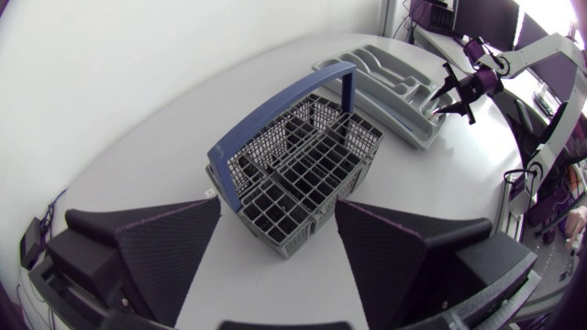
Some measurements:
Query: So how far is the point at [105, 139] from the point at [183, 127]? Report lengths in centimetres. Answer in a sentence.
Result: Measured point to point, the point at [105, 139] and the point at [183, 127] are 30.2 cm apart.
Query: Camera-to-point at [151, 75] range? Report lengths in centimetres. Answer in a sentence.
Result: The point at [151, 75] appears at a camera distance of 49.7 cm.
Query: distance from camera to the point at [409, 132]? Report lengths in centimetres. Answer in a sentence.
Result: Relative to the camera, the point at [409, 132] sits at a depth of 38.0 cm.
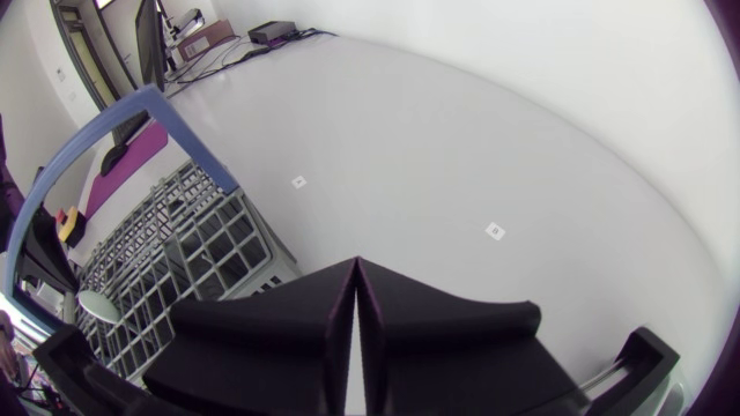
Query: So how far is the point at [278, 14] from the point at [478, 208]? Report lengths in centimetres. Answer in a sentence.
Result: Measured point to point, the point at [278, 14] and the point at [478, 208] are 113.8 cm apart.
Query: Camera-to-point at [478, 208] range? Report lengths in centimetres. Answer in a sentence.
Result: The point at [478, 208] appears at a camera distance of 25.7 cm.
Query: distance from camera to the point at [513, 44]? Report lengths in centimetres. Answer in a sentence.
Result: Relative to the camera, the point at [513, 44] sits at a depth of 33.2 cm.
